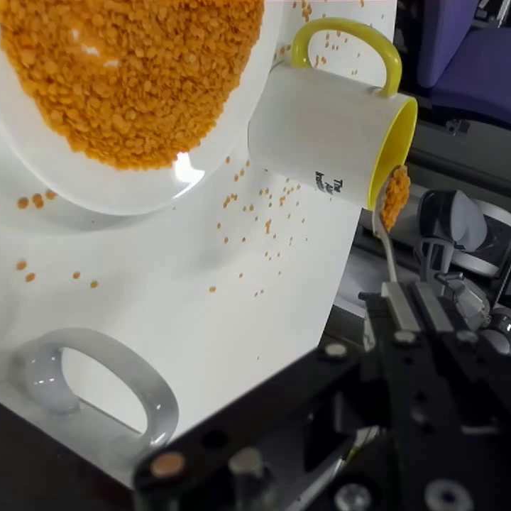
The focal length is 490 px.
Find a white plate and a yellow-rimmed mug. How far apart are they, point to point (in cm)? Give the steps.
White plate: pixel (111, 192), depth ≈ 21.8 cm
Yellow-rimmed mug: pixel (333, 125), depth ≈ 31.0 cm
Gap across the image ≈ 11.7 cm
Depth gap = 31.0 − 21.8 = 9.2 cm
Distance = √(gap across the image² + depth gap²) = √(11.7² + 9.2²) = 14.9 cm
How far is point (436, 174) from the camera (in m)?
2.691
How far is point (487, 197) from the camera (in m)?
2.632
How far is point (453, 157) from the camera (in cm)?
270.7
